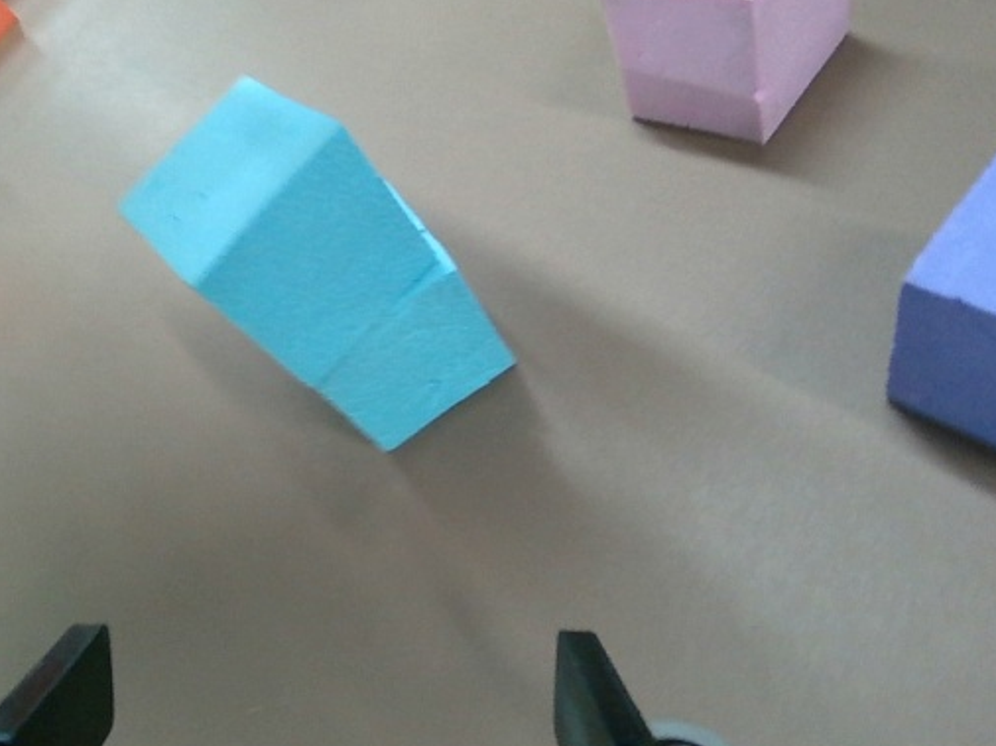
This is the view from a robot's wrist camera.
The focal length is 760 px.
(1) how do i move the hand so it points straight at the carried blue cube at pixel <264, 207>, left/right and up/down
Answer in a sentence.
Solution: Pointing the fingers straight at the carried blue cube at pixel <264, 207> calls for a shift of 2.1 cm to the left and 9.7 cm up.
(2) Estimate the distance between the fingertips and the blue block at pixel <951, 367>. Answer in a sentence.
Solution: From the fingertips, the distance to the blue block at pixel <951, 367> comes to 16.5 cm.
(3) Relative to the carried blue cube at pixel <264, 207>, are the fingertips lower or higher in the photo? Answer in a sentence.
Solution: In the photo, the fingertips appear lower than the carried blue cube at pixel <264, 207>.
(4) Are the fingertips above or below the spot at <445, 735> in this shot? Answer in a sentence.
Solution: In the shot, the fingertips are above the spot at <445, 735>.
